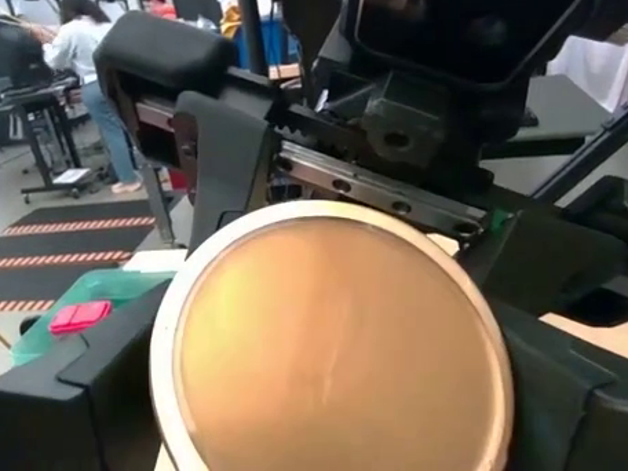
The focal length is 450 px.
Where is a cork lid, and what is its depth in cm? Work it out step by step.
Location: (331, 362)
Edges: (153, 336), (500, 336)
Apparent size = 500 - 153 = 347 px
Physical size: about 6.1 cm
Distance from the camera = focal length * physical size / apparent size = 450 * 6.1 / 347 = 7.9 cm
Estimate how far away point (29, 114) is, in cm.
430.8
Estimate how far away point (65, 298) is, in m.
0.605
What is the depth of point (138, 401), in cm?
8.1
